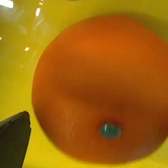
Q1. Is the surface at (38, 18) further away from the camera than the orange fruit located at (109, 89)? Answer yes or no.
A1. yes

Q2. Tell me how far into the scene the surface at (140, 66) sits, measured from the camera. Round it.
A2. about 11cm

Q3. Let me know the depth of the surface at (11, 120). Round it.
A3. about 13cm

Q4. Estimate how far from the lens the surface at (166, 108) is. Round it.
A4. about 11cm

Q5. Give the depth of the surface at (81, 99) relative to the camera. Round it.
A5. about 11cm

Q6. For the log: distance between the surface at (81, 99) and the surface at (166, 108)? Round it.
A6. about 4cm

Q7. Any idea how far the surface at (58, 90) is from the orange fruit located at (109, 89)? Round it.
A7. about 2cm

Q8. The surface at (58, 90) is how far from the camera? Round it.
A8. about 11cm

